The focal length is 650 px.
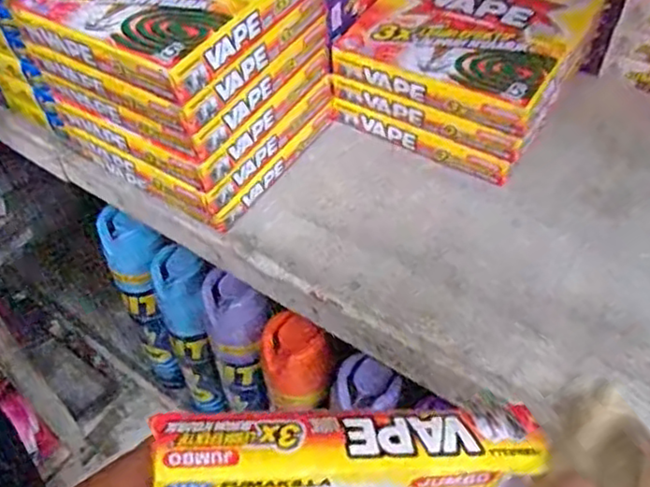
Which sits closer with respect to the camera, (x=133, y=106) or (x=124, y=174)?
(x=133, y=106)

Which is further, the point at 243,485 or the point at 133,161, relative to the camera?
the point at 133,161

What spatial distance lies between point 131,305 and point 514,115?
44.0cm

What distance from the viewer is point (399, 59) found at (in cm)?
42.0

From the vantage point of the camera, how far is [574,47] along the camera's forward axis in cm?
42.5

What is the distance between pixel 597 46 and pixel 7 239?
50.0 centimetres

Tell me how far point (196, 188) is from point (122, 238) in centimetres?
25.4

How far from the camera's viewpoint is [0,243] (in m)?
0.545

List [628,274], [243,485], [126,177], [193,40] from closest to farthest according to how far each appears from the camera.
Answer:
[243,485], [193,40], [628,274], [126,177]

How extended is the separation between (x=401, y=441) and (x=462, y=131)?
0.817 ft

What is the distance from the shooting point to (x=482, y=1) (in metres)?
0.455

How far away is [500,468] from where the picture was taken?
0.230m

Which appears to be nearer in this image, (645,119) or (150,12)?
(150,12)

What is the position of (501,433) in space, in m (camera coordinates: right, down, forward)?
(0.059, 0.064, 0.236)

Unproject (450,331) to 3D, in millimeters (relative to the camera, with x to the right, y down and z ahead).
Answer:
(69, 49, 380)

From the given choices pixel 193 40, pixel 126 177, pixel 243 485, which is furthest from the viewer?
pixel 126 177

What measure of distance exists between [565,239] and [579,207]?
1.09 inches

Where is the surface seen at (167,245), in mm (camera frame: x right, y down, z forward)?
(-150, 2, 607)

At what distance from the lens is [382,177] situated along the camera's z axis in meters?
0.452

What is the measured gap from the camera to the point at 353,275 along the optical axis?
15.90 inches

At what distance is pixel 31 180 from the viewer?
56.4 centimetres

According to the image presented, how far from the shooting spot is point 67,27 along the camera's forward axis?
1.112 feet

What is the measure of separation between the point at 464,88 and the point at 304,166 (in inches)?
4.73
